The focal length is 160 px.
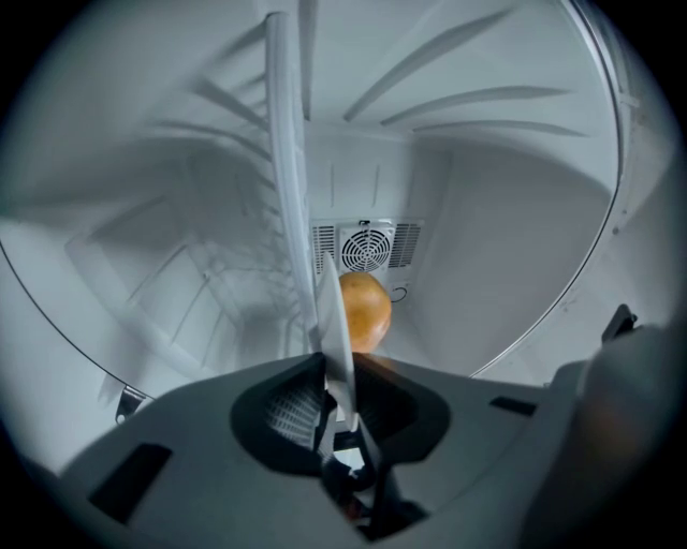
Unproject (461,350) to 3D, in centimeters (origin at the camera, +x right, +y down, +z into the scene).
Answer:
(19.3, 12.6, 21.9)

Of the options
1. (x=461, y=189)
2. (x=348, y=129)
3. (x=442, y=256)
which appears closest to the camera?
(x=348, y=129)

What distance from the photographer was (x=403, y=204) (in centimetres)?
21.4

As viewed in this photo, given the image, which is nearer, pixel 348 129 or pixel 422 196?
pixel 348 129

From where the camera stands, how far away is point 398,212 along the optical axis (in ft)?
0.73

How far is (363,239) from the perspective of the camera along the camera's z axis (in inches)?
9.37

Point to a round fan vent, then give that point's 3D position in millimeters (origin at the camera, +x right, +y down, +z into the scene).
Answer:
(368,249), at (38, -39, 250)

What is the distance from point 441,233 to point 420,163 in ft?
0.39

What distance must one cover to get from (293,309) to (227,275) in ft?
0.43

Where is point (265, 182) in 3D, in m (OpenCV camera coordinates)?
(-0.093, -0.109, 0.166)

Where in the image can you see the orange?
(366, 309)

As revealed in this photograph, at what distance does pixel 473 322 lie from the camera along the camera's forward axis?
0.20 metres

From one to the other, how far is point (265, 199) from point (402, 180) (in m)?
0.18

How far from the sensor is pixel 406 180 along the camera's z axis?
193 mm

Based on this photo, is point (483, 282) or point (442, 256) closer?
point (483, 282)

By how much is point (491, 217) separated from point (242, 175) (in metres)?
0.31

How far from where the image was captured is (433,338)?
0.937ft

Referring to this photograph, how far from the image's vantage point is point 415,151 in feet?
0.55

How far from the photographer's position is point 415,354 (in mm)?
287
